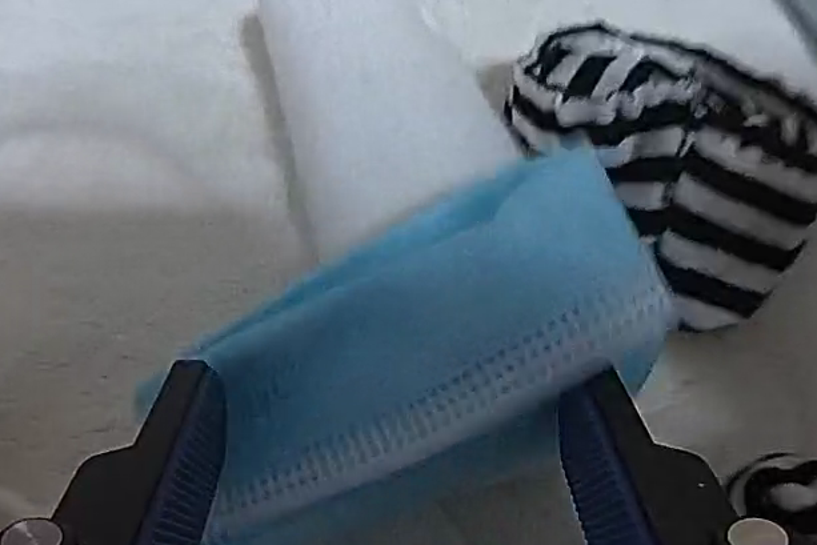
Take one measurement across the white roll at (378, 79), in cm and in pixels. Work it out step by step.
Actual span ≈ 4.1 cm
Edge pixels: (286, 129), (448, 42)
Apparent span = √((448 - 286)² + (129 - 42)²) = 184 px
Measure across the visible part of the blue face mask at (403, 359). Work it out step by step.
Actual span ≈ 3.9 cm
Edge pixels: (350, 253), (467, 487)
Apparent span = √((467 - 350)² + (487 - 253)²) = 262 px
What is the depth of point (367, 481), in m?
0.110
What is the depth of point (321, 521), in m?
0.115
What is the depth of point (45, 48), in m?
0.200
